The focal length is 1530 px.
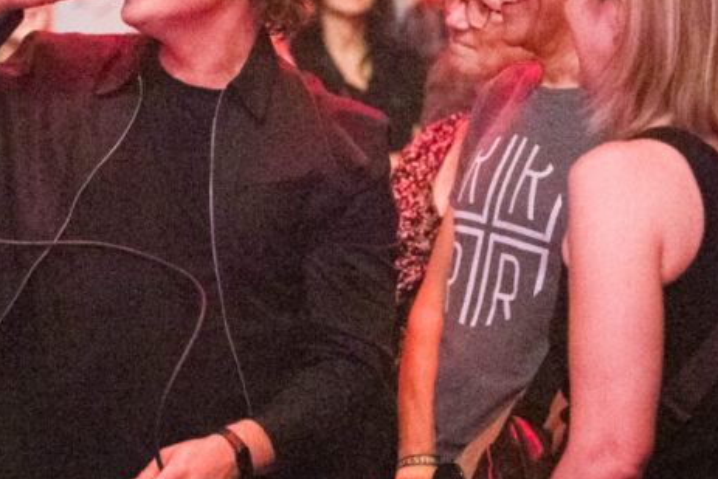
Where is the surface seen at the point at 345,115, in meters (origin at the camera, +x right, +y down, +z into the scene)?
(-0.02, -0.19, 2.32)

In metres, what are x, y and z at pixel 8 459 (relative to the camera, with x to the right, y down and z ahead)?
(-0.50, 0.32, 2.16)

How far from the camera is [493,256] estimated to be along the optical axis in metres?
2.26

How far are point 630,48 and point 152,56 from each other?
753mm

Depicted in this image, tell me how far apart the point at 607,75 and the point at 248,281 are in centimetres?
62

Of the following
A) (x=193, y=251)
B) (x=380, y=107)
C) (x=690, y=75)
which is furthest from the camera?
(x=380, y=107)

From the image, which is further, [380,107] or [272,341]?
[380,107]

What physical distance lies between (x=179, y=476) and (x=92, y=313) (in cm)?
29

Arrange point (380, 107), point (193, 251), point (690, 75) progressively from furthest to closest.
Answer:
point (380, 107)
point (193, 251)
point (690, 75)

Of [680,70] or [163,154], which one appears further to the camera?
[163,154]

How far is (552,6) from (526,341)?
51 centimetres

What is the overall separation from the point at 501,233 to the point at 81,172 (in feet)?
2.03

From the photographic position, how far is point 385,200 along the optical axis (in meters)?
2.28

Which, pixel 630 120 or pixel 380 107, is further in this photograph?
pixel 380 107

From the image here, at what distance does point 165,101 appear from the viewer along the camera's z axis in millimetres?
2245

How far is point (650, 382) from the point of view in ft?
5.79

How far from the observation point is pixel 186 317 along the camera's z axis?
2.19 m

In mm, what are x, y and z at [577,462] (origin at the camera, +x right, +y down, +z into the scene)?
(247, 254, 1792)

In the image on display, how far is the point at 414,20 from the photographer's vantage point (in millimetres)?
4276

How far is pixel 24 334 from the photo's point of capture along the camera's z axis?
220cm

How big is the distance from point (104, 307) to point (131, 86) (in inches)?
13.3

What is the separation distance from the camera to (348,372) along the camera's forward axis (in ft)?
7.27

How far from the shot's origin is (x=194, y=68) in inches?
89.1
